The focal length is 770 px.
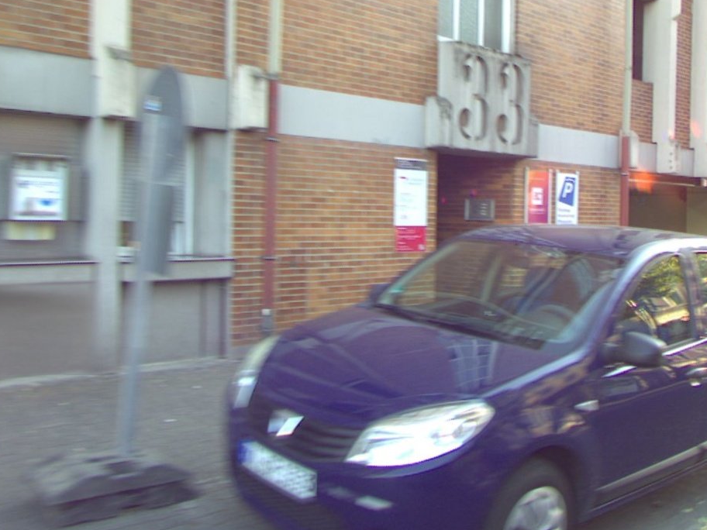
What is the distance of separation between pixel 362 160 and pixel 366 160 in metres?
0.06

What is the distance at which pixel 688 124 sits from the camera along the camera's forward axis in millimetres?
12699

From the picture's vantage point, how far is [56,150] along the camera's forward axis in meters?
6.28

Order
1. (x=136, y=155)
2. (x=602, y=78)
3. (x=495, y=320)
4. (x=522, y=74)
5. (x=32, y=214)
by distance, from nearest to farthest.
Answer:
(x=495, y=320) → (x=32, y=214) → (x=136, y=155) → (x=522, y=74) → (x=602, y=78)

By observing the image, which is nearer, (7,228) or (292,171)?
(7,228)

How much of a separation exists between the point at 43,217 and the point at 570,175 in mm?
7162

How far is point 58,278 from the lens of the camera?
599cm

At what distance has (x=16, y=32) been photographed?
5.83m

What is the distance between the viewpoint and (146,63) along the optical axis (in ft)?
21.5

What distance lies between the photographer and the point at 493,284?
5.35m

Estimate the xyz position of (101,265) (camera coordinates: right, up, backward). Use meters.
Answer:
(-2.05, 0.00, -6.22)

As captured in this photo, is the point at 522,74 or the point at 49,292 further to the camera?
the point at 522,74

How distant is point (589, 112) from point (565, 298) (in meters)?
6.54

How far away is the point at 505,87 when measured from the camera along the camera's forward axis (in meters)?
9.17

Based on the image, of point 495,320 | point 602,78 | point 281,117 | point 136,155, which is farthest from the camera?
point 602,78

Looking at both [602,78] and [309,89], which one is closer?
[309,89]

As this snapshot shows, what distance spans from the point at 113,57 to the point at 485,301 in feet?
11.1

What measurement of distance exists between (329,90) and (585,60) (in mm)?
4687

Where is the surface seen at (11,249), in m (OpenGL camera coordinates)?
(-2.73, 0.12, -6.06)

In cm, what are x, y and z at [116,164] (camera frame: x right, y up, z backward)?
(-195, 80, -626)

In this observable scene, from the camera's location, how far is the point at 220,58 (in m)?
7.06

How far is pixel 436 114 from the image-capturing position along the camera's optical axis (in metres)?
8.56

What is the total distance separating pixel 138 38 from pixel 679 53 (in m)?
9.28
